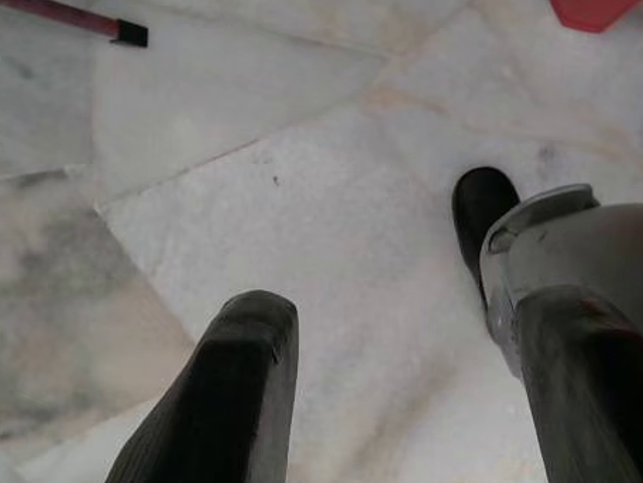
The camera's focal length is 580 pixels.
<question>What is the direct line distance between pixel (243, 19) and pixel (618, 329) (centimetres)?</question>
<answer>61.6</answer>
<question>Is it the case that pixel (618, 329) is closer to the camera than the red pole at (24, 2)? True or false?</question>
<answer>True</answer>
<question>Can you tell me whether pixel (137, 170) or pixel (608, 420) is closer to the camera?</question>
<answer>pixel (608, 420)</answer>
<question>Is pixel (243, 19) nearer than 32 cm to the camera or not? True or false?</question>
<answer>False</answer>
